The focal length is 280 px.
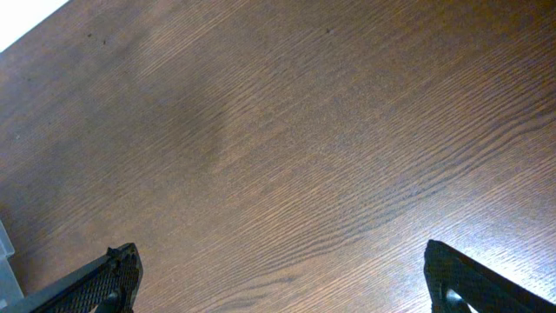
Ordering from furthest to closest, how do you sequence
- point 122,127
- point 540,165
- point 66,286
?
point 122,127 → point 540,165 → point 66,286

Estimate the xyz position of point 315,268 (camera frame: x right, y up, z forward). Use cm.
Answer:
(4.0, -11.1, 27.6)

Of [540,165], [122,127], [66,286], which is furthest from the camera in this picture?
[122,127]

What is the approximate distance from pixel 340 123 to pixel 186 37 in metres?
0.199

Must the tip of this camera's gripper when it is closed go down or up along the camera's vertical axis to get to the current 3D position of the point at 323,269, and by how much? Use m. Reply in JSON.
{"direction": "down", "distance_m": 0.076}

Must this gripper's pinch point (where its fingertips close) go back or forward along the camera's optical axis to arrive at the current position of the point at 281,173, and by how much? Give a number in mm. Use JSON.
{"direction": "forward", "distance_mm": 195}

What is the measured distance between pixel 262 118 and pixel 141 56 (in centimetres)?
16.6

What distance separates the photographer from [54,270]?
1.054 ft

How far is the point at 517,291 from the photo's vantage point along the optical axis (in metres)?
0.063

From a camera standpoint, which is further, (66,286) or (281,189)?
(281,189)

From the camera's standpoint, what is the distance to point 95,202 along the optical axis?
32.1 centimetres

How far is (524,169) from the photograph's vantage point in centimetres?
25.4

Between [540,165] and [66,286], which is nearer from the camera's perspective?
[66,286]

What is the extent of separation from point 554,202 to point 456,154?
89 mm

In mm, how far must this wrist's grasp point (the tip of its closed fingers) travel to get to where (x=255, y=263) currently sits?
206

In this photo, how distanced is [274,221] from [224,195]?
0.193ft

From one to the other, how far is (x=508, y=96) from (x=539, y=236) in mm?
128

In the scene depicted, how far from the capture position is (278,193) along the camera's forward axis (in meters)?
0.288

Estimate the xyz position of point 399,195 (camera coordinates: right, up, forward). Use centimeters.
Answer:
(11.9, -3.8, 27.0)

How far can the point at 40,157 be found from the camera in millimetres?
338

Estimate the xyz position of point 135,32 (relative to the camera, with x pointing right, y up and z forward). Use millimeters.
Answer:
(-167, 146, 333)

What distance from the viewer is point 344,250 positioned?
0.273 m

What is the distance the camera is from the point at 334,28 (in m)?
0.294

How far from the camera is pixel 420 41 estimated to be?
279mm

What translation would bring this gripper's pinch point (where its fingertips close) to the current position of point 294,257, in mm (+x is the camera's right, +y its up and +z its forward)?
(20, -67, 185)

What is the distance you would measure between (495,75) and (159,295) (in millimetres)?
404
